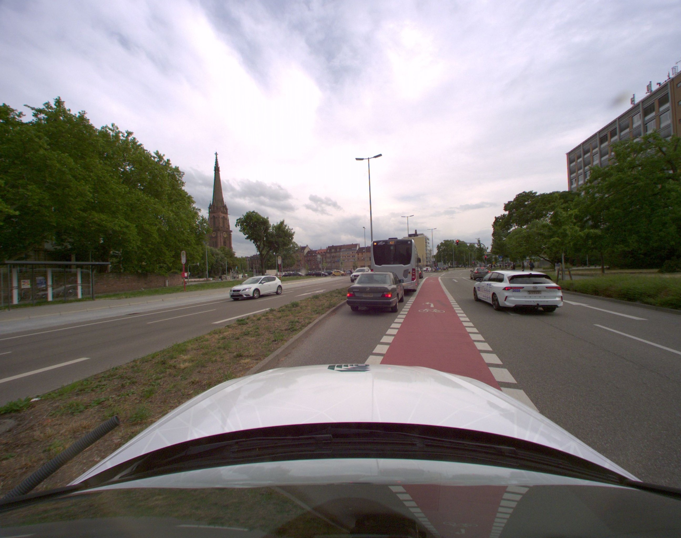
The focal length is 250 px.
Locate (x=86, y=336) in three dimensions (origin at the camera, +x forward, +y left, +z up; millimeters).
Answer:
(7457, 7574, -1982)

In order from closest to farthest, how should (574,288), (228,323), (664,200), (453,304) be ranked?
(228,323) < (453,304) < (574,288) < (664,200)

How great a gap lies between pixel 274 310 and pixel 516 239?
4286 centimetres

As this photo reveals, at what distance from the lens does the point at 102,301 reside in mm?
17035

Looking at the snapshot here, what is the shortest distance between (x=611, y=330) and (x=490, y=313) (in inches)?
113

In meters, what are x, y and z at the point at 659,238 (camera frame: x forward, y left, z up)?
(19.70, -24.30, 2.22)

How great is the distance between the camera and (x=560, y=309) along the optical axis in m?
8.07

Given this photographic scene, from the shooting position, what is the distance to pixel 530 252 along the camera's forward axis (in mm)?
42218

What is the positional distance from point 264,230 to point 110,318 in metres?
30.3

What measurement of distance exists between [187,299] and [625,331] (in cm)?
2191

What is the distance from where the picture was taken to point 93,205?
910 inches

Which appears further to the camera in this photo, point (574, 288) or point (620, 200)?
point (620, 200)

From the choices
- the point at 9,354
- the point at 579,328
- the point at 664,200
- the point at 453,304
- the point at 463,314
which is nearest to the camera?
the point at 9,354

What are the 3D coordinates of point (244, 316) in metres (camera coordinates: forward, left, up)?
(9.15, 3.63, -1.73)

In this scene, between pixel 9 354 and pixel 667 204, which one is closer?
pixel 9 354

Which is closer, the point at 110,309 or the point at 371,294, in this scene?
the point at 371,294

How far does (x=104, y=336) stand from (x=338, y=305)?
281 inches

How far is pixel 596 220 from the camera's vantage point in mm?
25959

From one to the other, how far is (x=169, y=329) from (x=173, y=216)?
3022cm

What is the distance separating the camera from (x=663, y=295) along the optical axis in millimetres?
8527

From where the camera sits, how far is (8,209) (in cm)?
1407

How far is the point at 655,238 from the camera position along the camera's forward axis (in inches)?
782

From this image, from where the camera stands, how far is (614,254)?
97.8 feet
